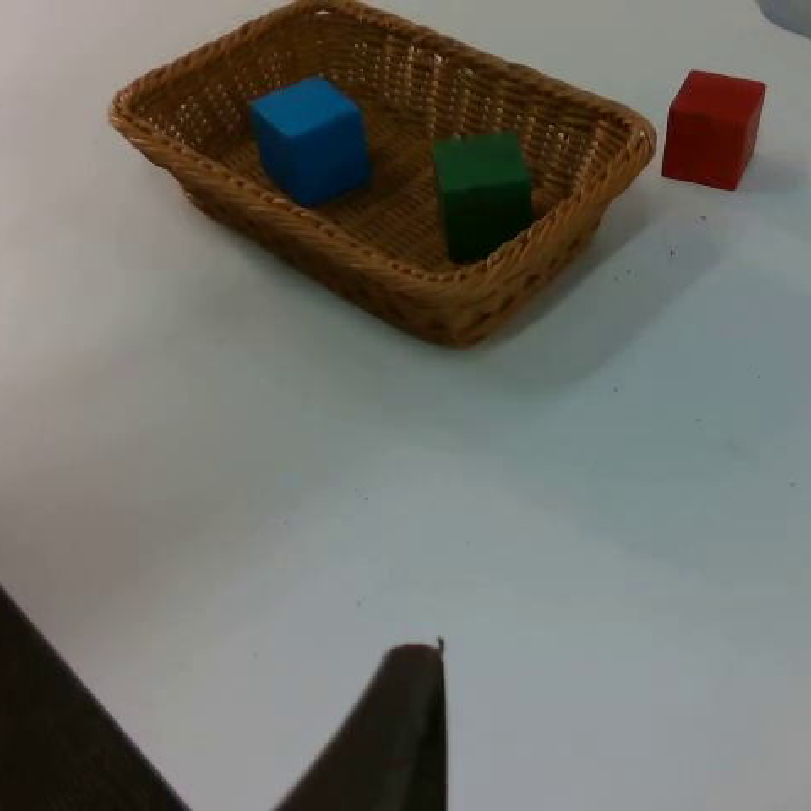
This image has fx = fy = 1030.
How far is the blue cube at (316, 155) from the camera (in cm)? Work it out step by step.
True size: about 6.9 cm
Endpoints: (293, 84), (330, 196)
Apparent size = sqrt((330 - 293)^2 + (196 - 84)^2) = 118 px
Distance = focal length * true size / apparent size = 1030 * 6.9 / 118 = 60.2 cm
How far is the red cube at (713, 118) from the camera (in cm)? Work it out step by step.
True size: about 6.5 cm
Endpoints: (701, 182), (722, 76)
Apparent size = sqrt((722 - 701)^2 + (182 - 76)^2) = 108 px
Distance = focal length * true size / apparent size = 1030 * 6.5 / 108 = 62.0 cm
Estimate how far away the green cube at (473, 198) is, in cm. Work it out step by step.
True size: about 5.0 cm
Endpoints: (440, 203), (530, 190)
Apparent size = sqrt((530 - 440)^2 + (203 - 190)^2) = 91 px
Distance = focal length * true size / apparent size = 1030 * 5.0 / 91 = 56.6 cm
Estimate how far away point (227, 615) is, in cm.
45.4
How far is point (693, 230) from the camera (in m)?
0.628
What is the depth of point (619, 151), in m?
0.567
